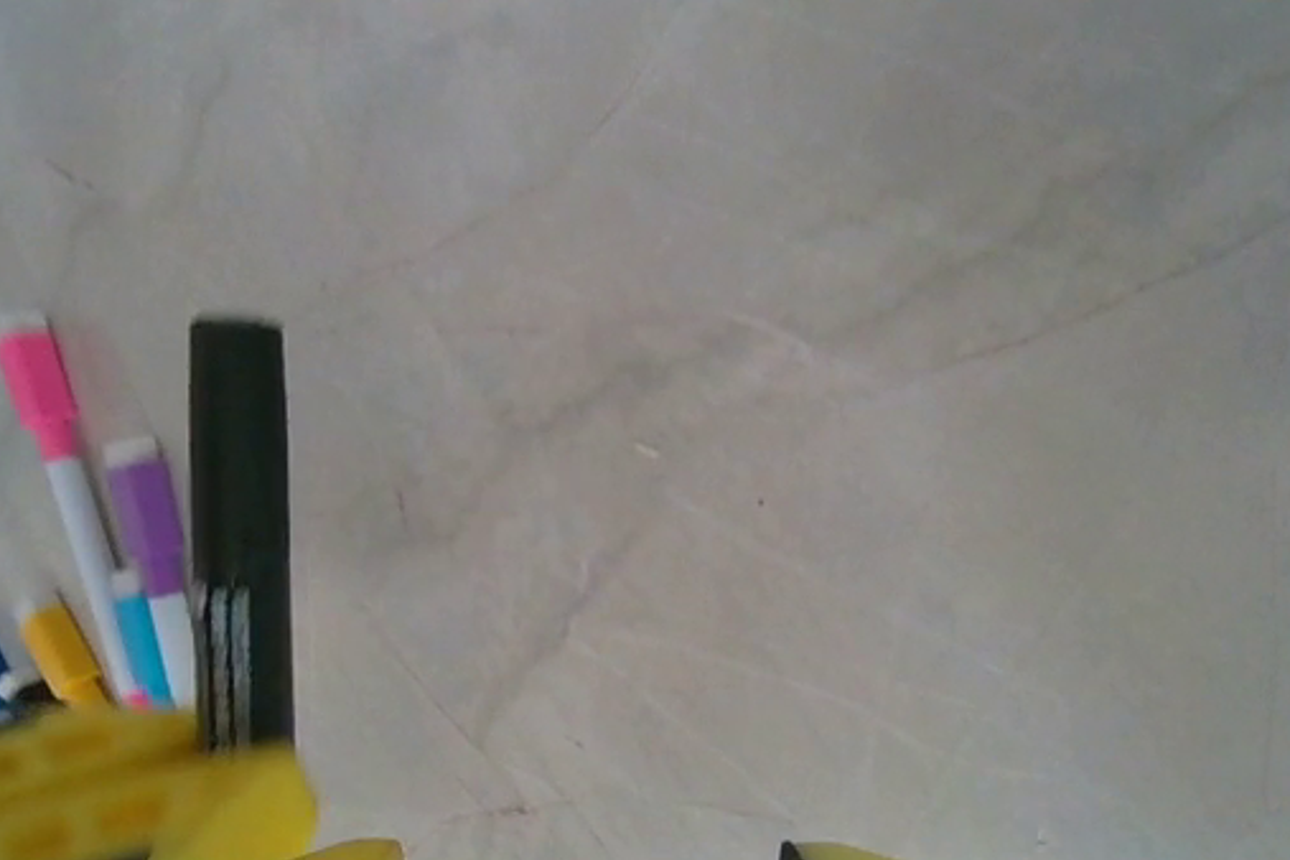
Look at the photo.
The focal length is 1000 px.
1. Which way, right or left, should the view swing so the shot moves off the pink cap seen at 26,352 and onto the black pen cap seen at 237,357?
right
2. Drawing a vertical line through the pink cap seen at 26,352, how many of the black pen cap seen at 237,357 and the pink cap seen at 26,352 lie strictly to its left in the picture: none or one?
none
